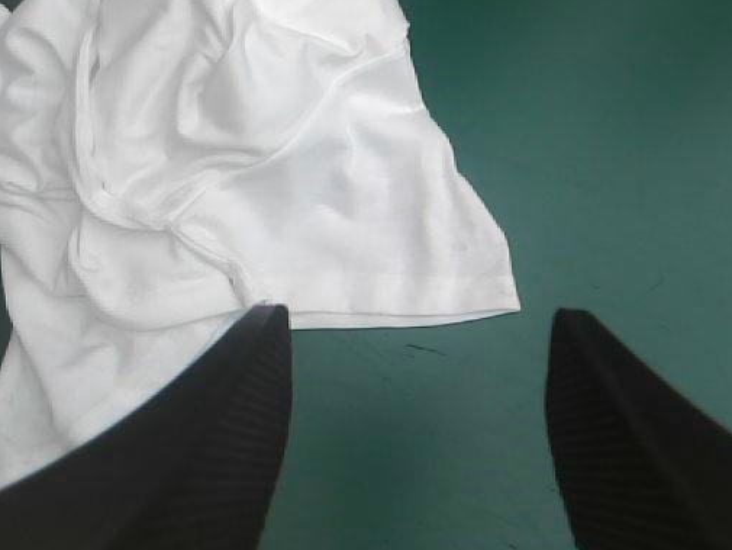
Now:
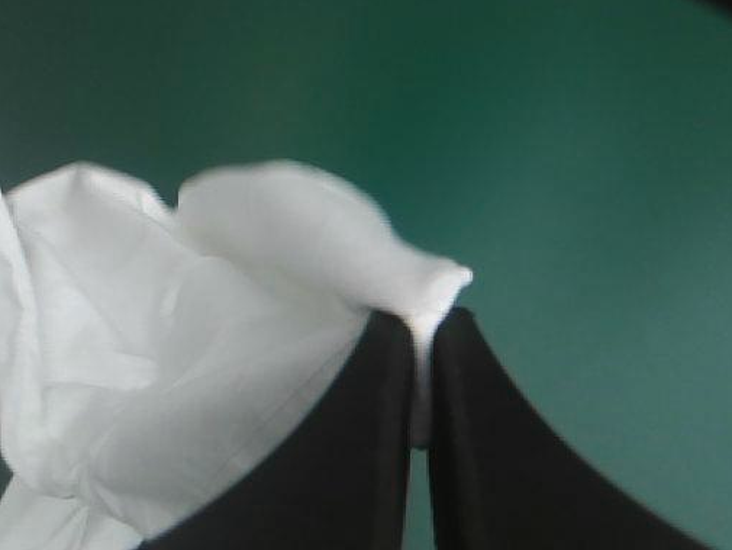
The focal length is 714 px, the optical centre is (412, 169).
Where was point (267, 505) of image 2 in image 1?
on the gripper
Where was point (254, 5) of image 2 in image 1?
out of view
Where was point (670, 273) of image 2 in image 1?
out of view
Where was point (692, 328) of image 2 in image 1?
out of view
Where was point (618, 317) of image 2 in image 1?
[704, 96]
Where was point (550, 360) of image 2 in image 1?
[634, 130]
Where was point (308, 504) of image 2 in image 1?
on the gripper
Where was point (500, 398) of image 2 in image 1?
on the gripper
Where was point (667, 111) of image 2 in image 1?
out of view
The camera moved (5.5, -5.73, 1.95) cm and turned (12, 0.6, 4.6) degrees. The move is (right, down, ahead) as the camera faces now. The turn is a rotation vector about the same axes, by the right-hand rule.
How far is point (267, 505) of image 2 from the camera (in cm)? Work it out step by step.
Same point in image 1: it moves with the camera, so can't triangulate
Estimated depth ≈ 6.6 cm
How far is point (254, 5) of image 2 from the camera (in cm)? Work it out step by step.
Same point in image 1: out of view, so can't triangulate
Estimated depth ≈ 55.9 cm
